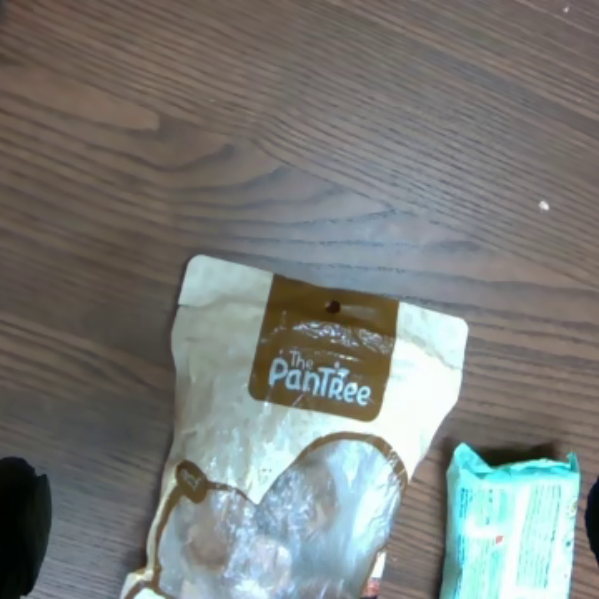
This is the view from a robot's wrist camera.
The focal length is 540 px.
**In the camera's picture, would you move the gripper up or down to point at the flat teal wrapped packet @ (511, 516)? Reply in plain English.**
In the picture, down.

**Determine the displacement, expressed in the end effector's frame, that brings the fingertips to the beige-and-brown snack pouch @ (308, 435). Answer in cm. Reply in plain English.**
Shift 0.4 cm to the right, 10.6 cm down and 14.1 cm forward.

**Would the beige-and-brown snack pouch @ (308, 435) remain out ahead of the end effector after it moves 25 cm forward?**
no

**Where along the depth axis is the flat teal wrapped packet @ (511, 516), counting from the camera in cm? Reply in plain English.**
Roughly 29.0 cm from the viewpoint.

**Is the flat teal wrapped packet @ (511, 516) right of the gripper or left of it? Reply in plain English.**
Going by the photo, right.

